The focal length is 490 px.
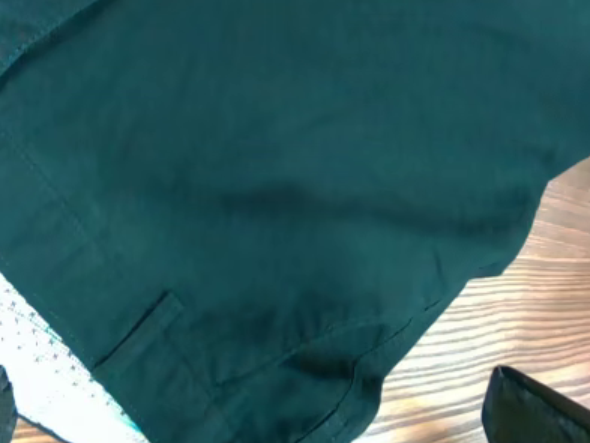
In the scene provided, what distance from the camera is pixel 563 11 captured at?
377mm

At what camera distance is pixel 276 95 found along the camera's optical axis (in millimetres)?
249

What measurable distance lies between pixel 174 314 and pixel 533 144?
0.30 metres

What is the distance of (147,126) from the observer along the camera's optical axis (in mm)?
213

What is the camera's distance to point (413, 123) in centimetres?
30.9

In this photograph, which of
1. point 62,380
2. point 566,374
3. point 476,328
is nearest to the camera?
point 62,380

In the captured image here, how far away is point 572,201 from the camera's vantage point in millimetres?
438

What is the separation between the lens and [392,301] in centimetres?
30.6

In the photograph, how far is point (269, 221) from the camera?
0.26 m

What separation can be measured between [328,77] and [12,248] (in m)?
0.18

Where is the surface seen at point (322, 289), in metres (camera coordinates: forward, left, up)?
(0.277, -0.015, -0.038)

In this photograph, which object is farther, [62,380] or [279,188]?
[279,188]

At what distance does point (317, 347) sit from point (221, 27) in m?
0.18

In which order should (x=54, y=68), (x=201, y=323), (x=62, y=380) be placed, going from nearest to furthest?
1. (x=54, y=68)
2. (x=62, y=380)
3. (x=201, y=323)

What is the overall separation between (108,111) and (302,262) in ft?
0.42

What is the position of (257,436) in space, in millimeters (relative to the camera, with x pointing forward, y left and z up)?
(255, 20, -112)

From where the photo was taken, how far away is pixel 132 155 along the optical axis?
211 millimetres

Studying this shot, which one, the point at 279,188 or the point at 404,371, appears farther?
the point at 404,371

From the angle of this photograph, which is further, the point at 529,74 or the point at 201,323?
the point at 529,74

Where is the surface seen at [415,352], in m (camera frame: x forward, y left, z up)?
(0.350, -0.083, -0.092)

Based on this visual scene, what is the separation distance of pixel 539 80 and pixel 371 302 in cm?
21.8

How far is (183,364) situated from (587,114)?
15.01 inches

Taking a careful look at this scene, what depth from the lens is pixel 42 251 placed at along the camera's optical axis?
0.641 feet
